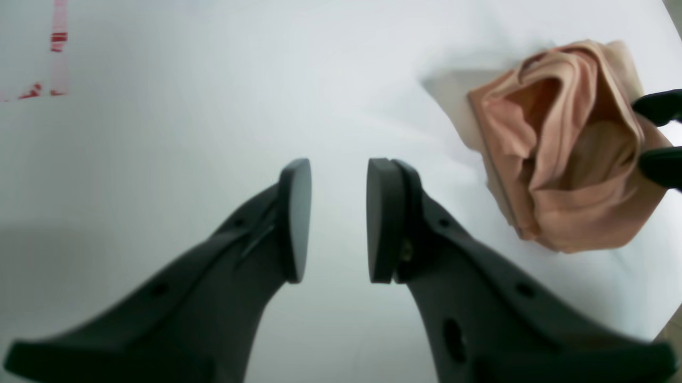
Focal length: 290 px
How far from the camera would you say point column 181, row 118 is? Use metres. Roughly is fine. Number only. 0.20
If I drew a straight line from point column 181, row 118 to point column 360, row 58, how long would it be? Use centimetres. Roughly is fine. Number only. 15
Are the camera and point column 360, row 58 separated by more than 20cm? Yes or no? Yes
